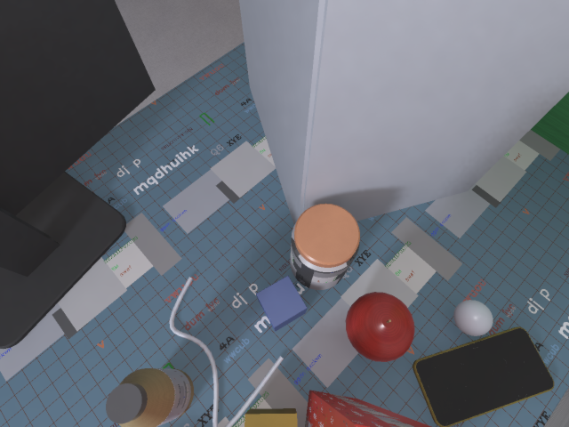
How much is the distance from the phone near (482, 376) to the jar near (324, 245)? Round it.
About 26 cm, straight-line.
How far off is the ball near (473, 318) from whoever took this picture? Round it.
It's 41 cm away.
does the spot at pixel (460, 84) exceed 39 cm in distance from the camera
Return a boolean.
False
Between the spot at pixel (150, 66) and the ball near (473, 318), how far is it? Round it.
184 cm or so.
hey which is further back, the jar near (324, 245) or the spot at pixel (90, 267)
The spot at pixel (90, 267) is farther.
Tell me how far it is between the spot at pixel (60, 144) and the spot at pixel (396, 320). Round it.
Best guess: 45 cm.
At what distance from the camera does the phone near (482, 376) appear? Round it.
That's 42 cm.
